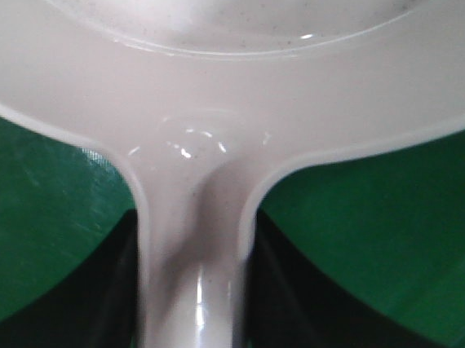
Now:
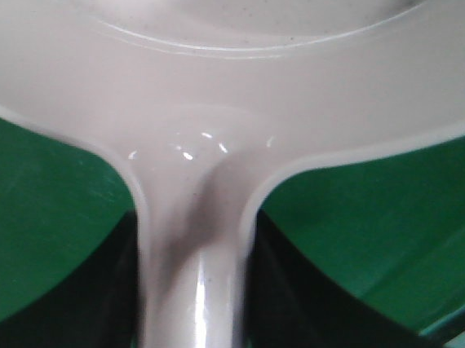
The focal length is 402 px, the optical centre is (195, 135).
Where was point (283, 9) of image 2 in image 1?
[279, 9]
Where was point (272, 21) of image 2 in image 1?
[268, 22]
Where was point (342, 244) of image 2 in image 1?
[351, 268]
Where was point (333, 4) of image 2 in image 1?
[330, 2]
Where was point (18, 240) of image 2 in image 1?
out of view
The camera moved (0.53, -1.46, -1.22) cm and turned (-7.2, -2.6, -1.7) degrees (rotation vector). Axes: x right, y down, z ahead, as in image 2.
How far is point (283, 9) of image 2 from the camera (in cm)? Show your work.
In image 1: (279, 9)
Lens distortion: small
Without the rotation = (279, 9) rotated by (7.2, 2.6, 1.7) degrees = (308, -48)
Parallax in y = -48 - 9 = -57 px
Pixels from centre = -48 - 135 = -183 px
Depth = (focal length * move down - pixels from centre * move ahead) / parallax = (402 * (-1.46) - (-183) * (-1.22)) / (-57) = (-586.92 - 223.26) / (-57) = -810.18 / (-57) = 14.2 cm
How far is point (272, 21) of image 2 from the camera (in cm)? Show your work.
In image 1: (268, 22)
Lens distortion: small
Without the rotation = (268, 22) rotated by (7.2, 2.6, 1.7) degrees = (295, -34)
Parallax in y = -34 - 21 = -55 px
Pixels from centre = -34 - 135 = -169 px
Depth = (focal length * move down - pixels from centre * move ahead) / parallax = (402 * (-1.46) - (-169) * (-1.22)) / (-55) = (-586.92 - 206.18) / (-55) = -793.1 / (-55) = 14.4 cm
